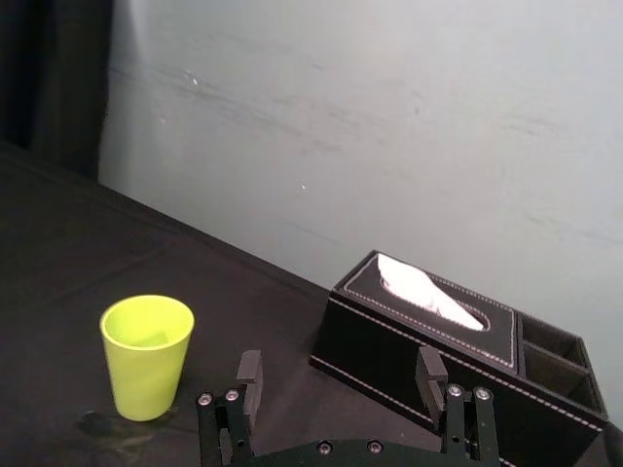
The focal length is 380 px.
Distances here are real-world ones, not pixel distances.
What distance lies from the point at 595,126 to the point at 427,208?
275 millimetres

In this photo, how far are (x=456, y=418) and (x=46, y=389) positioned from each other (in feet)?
1.04

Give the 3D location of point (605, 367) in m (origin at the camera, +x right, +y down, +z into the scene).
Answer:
(0.500, 0.220, 0.653)

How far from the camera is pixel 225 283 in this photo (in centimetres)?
49.6

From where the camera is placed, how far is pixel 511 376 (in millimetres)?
307

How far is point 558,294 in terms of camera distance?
2.138 feet

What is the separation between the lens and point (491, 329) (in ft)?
1.20

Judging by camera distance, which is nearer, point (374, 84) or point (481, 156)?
point (481, 156)

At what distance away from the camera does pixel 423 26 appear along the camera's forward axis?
626 millimetres

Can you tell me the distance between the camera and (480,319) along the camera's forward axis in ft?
1.24

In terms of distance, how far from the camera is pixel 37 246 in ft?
1.53

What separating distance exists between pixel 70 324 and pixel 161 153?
66.8cm

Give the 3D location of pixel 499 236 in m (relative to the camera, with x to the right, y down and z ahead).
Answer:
(0.321, -0.005, 0.665)

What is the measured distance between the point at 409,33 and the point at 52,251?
2.050 feet

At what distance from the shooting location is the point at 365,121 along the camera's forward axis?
27.93 inches

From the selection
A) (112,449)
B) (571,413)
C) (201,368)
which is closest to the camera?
(112,449)

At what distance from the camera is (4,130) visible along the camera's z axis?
797mm

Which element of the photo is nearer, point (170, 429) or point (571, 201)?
point (170, 429)

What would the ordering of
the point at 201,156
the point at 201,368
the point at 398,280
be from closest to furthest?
the point at 201,368, the point at 398,280, the point at 201,156

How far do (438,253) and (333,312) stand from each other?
41.3 centimetres

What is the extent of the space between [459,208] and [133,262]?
1.747 ft

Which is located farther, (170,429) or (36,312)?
(36,312)

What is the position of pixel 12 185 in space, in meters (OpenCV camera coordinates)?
(-0.474, -0.085, 0.594)
